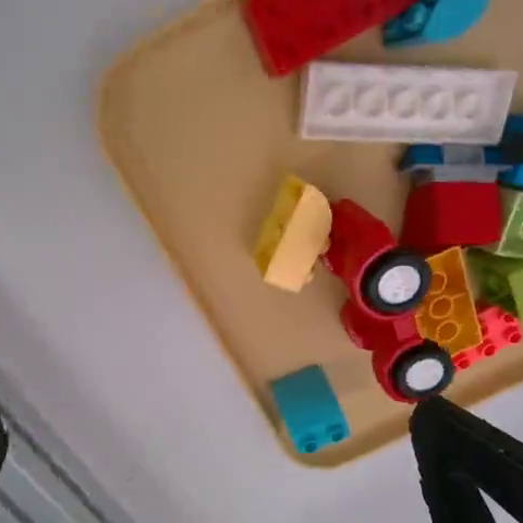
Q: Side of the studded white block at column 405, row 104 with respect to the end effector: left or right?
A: right
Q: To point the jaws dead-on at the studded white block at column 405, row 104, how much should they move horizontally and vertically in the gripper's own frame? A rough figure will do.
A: 9 centimetres right; 5 centimetres up
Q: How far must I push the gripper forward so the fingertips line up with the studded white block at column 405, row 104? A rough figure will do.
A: 14 centimetres
